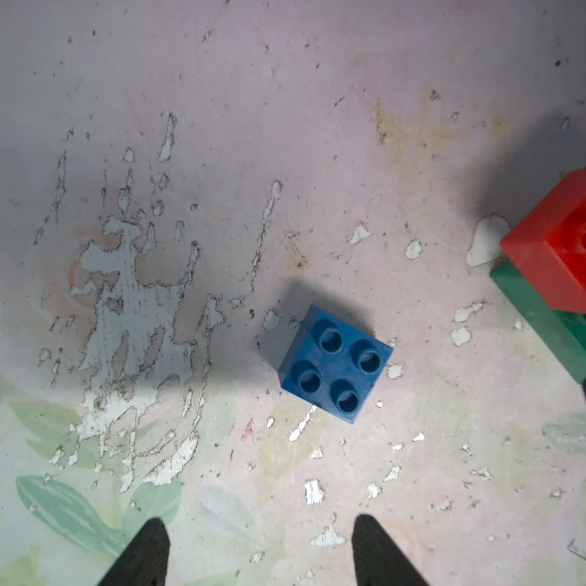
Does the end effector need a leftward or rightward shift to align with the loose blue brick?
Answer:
Right
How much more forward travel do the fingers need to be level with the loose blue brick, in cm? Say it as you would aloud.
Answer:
Four centimetres
